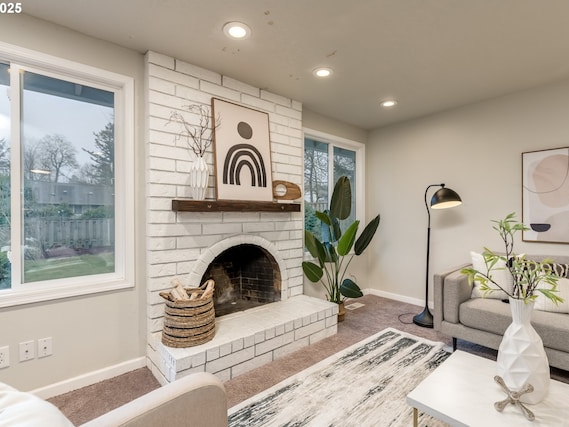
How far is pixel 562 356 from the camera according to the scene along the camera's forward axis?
1858mm

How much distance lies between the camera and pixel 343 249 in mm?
3058

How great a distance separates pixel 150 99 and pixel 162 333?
1.74 m

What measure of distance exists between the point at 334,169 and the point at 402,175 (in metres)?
0.91

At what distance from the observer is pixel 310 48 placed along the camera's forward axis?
7.03ft

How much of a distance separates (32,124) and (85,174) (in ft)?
1.38

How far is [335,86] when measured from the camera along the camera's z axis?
109 inches

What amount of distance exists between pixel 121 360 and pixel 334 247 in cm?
229

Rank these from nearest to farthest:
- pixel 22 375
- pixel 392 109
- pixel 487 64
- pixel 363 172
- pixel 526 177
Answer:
pixel 22 375, pixel 487 64, pixel 526 177, pixel 392 109, pixel 363 172

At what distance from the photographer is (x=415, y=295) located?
12.0 ft

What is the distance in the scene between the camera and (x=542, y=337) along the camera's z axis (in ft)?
6.33

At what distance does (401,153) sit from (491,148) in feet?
3.39

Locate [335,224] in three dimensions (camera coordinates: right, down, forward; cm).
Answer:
(59, 12, 325)

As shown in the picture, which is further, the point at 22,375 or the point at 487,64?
the point at 487,64

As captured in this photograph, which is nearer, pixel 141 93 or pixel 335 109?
pixel 141 93

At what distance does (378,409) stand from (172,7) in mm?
2727

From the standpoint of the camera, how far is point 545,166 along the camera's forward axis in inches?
103

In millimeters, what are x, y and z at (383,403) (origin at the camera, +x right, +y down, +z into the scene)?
(622, 1188, 1771)

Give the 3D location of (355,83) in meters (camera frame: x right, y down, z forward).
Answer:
(0.68, -1.23, 2.70)

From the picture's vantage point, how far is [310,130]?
3.47 m

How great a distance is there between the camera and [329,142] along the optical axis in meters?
3.80

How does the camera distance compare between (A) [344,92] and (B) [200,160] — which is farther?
(A) [344,92]

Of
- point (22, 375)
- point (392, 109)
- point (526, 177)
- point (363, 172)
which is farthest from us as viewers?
point (363, 172)
